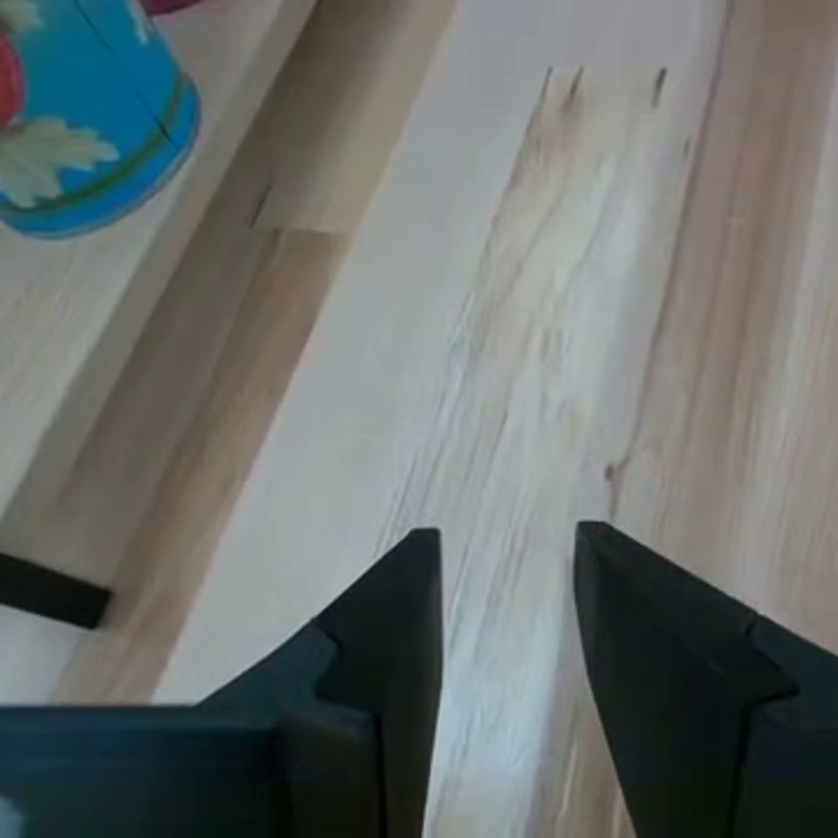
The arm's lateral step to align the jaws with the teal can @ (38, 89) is 4 in to the left.
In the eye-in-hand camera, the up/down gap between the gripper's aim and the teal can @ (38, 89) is 3 in up.
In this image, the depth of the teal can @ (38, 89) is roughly 7 in.
